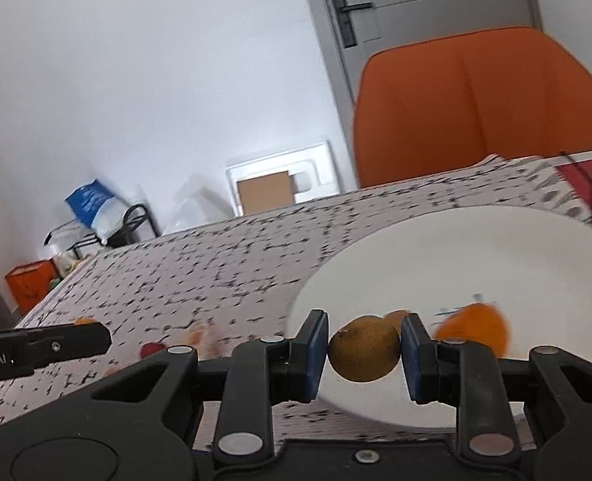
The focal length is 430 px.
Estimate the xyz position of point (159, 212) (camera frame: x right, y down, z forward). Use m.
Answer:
(-0.686, -0.131, 2.060)

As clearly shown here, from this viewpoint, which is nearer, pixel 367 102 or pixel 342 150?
pixel 367 102

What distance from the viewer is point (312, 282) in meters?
0.296

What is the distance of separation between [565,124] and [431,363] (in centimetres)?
73.1

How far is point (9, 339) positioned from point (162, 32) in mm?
1826

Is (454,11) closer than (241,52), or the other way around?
(454,11)

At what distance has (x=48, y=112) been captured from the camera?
1.909 m

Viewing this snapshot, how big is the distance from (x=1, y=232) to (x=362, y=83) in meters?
2.660

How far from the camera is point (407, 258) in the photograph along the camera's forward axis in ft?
1.025

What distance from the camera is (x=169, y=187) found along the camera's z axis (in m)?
1.987

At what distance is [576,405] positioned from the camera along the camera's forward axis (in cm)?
5.8

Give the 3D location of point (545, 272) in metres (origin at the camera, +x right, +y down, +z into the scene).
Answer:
(0.165, 0.024, 0.249)

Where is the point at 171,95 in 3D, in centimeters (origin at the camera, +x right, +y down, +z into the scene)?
(-57.4, -62.9, 178.2)

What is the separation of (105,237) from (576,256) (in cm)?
198.3

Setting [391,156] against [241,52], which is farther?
[241,52]

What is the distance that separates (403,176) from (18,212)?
245.5 cm

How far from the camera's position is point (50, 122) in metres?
1.934

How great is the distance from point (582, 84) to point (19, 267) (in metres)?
2.958

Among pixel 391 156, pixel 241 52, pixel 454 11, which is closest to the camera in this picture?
pixel 391 156

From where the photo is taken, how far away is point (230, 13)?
1573mm

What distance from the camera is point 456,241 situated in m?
0.306

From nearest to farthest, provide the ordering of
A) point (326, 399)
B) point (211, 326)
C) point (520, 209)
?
point (326, 399), point (520, 209), point (211, 326)

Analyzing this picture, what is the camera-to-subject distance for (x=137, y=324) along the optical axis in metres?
0.389
